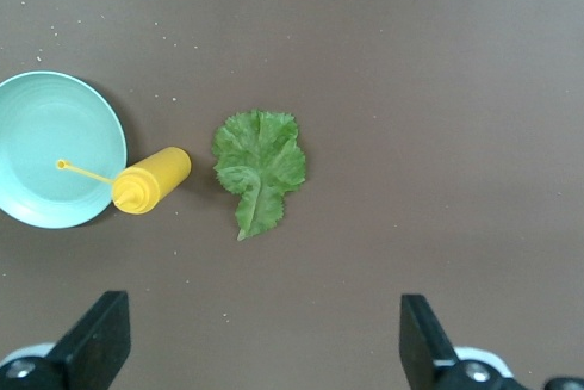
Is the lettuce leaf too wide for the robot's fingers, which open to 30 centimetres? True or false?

False.

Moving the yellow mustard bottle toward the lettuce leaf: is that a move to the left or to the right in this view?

Right.

